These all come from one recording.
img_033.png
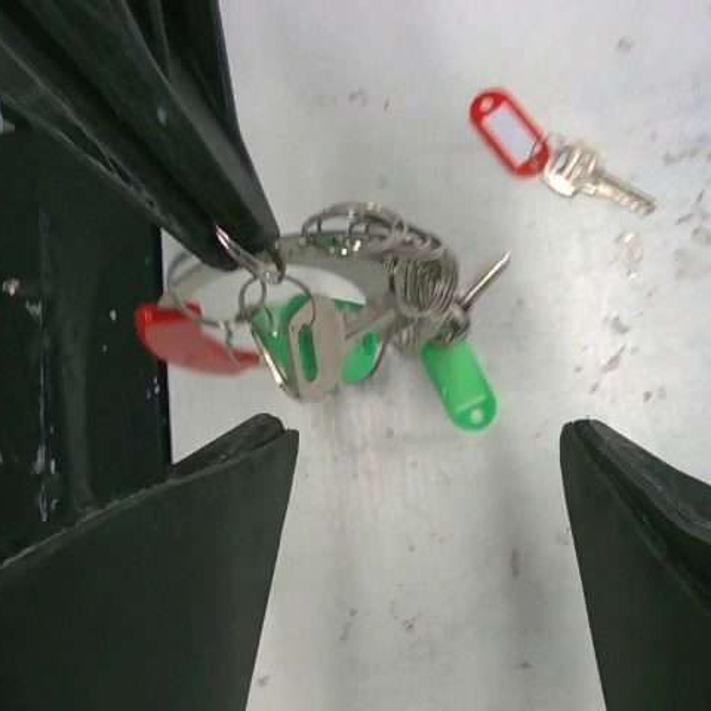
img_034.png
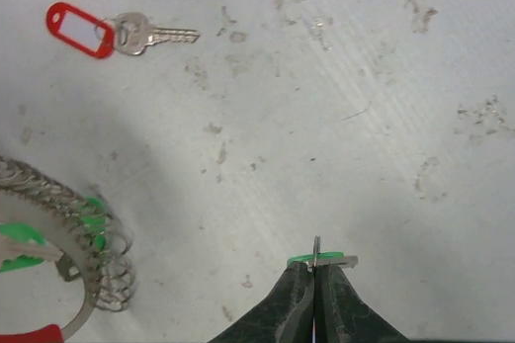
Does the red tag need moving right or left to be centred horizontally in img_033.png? left
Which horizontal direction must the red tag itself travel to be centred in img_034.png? right
